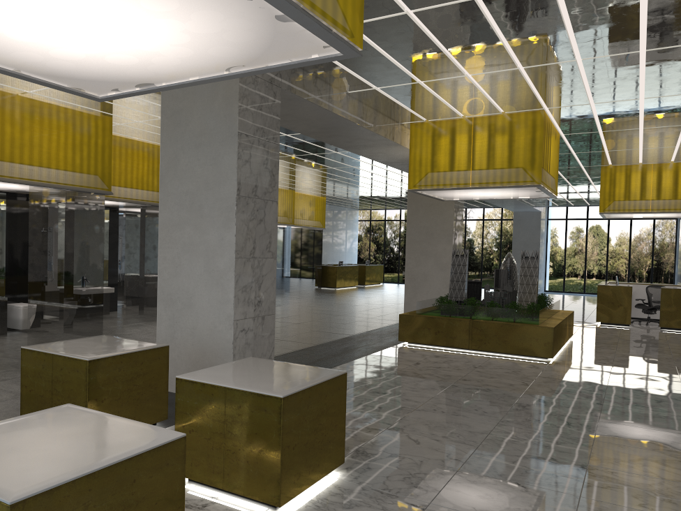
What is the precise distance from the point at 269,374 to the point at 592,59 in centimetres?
846

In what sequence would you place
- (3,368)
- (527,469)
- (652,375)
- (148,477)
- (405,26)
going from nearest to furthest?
(148,477) → (527,469) → (405,26) → (3,368) → (652,375)

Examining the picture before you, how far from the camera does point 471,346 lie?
53.3 feet

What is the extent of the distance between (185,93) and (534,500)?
24.9ft

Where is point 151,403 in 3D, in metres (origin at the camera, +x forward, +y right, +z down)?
(7.67, -2.51, 2.00)

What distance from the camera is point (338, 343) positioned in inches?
650

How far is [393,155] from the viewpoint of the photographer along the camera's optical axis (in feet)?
60.4

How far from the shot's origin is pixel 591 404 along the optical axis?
11385mm

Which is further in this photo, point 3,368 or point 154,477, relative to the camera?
point 3,368

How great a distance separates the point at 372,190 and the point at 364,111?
20.1 m

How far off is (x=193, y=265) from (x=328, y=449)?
4.36m

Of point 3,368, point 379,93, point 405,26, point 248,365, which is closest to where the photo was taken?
point 248,365

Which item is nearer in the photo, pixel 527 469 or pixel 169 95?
pixel 527 469

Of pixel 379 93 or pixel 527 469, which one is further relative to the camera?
pixel 379 93

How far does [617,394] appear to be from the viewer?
12.4 metres

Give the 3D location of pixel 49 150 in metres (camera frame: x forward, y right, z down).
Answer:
(13.01, -6.76, -2.51)

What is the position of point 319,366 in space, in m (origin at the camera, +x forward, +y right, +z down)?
(13.16, -0.47, 2.41)

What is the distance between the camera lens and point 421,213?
2247cm

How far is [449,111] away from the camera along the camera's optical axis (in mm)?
15217

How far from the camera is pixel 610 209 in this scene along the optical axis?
81.8 ft

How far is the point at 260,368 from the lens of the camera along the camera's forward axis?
6779 millimetres

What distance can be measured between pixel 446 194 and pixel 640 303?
1381 centimetres

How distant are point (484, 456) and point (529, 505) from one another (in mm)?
1433
